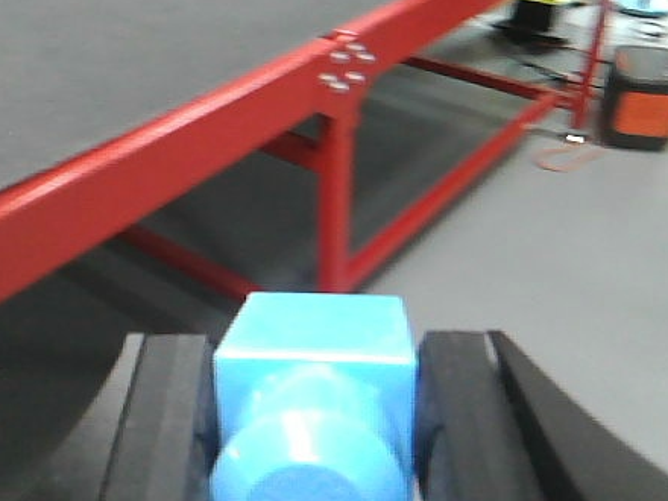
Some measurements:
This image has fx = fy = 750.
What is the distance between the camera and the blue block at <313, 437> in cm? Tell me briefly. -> Close to 10.0 centimeters.
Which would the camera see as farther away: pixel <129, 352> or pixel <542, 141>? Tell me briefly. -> I'd go with pixel <542, 141>.
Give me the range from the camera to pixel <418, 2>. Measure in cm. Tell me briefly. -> Estimated at 126.5 centimeters.
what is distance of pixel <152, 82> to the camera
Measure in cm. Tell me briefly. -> The depth is 98.9 centimeters.
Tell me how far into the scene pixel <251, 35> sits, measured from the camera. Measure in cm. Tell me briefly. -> The depth is 112.3 centimeters.
